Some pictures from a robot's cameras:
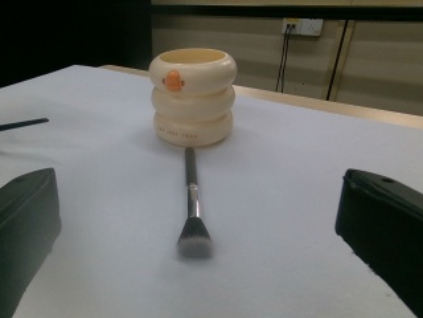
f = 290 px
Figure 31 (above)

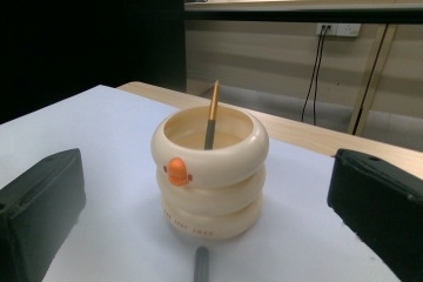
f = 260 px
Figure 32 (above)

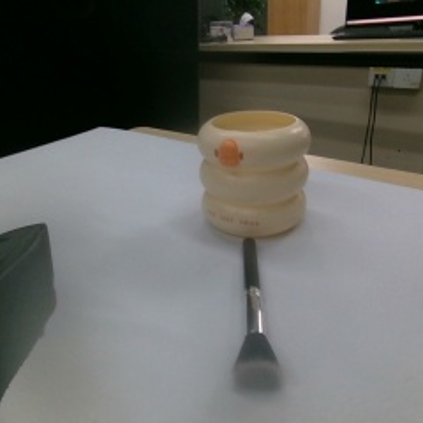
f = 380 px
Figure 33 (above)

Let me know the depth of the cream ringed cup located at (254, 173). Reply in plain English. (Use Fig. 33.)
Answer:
The cream ringed cup located at (254, 173) is at a depth of 12.8 inches.
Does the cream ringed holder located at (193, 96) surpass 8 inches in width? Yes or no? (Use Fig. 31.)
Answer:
No.
